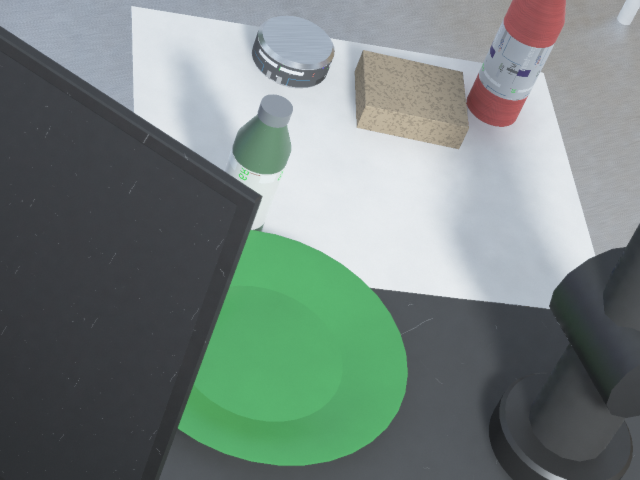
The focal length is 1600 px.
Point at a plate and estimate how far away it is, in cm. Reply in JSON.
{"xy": [296, 360], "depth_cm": 143.7}
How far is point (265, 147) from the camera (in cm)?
144.5
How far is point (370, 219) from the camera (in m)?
1.60
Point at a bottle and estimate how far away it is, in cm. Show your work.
Location: (263, 152)
Endpoints: (231, 150), (284, 169)
Size in the image = √((284 − 231)² + (169 − 150)²) = 56 px
Physical size ≈ 5.1 cm
Distance from the camera = focal length × physical size ÷ size in the image = 1600 × 5.1 ÷ 56 = 145.7 cm
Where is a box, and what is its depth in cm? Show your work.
Location: (410, 100)
Endpoints: (355, 88), (466, 111)
Size in the image = √((466 − 355)² + (111 − 88)²) = 113 px
Physical size ≈ 12.0 cm
Distance from the camera = focal length × physical size ÷ size in the image = 1600 × 12.0 ÷ 113 = 169.9 cm
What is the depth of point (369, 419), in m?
1.40
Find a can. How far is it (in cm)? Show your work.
Location: (293, 52)
Endpoints: (255, 39), (330, 64)
Size in the image = √((330 − 255)² + (64 − 39)²) = 79 px
Physical size ≈ 8.3 cm
Distance from the camera = focal length × physical size ÷ size in the image = 1600 × 8.3 ÷ 79 = 168.1 cm
